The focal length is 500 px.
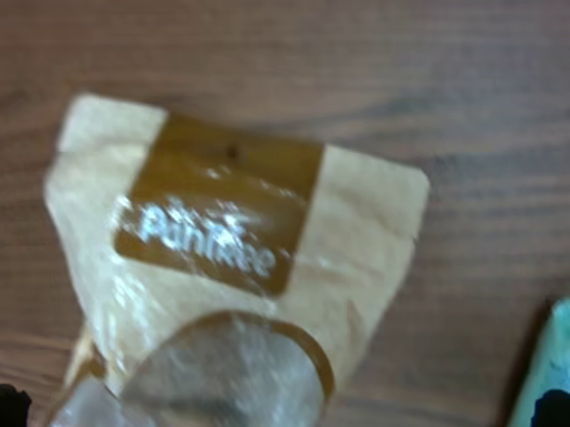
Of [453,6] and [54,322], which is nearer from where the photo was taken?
[453,6]

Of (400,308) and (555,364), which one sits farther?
(400,308)

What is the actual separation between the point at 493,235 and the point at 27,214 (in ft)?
0.697

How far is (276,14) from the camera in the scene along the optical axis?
216mm

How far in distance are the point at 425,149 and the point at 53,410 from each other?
191 millimetres

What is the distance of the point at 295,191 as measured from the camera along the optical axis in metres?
0.198

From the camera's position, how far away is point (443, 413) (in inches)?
8.05

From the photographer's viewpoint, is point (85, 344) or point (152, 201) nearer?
point (152, 201)

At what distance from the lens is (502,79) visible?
0.648 ft

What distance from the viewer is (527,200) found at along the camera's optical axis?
196mm

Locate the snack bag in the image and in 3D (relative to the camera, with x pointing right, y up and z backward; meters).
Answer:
(243, 240), at (-0.016, -0.010, -0.193)

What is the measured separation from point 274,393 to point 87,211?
0.339 feet

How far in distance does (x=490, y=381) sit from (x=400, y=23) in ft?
0.492

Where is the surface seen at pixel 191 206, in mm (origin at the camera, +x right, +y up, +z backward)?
(-36, 3, -195)

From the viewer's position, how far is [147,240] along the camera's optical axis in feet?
0.636

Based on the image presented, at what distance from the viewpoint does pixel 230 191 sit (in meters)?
0.197

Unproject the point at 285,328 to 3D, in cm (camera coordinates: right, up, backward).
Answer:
(0.0, -4.5, -19.6)

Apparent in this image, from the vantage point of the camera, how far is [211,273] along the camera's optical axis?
19.4 cm
